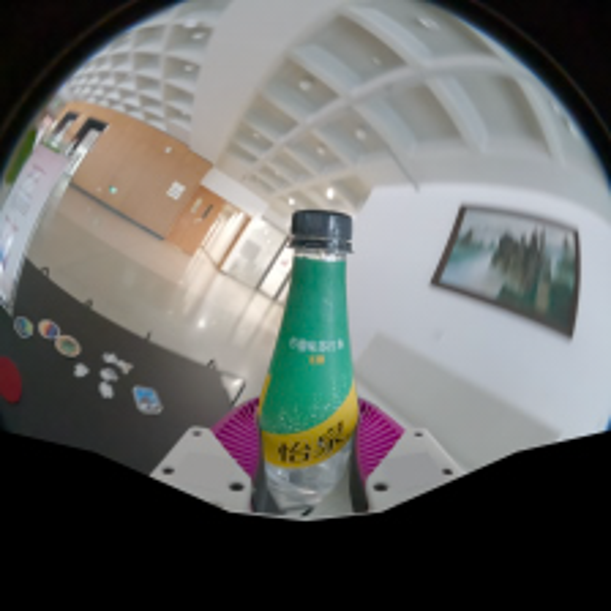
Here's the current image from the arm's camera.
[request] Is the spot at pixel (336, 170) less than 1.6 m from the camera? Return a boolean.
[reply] false
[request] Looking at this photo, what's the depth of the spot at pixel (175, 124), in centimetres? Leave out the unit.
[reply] 414.3
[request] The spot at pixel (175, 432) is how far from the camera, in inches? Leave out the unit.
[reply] 12.2
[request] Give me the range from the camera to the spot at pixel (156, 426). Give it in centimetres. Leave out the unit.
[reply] 28.9
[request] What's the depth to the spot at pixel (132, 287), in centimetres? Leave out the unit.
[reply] 198.8
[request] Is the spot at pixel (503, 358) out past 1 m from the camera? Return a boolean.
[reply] true
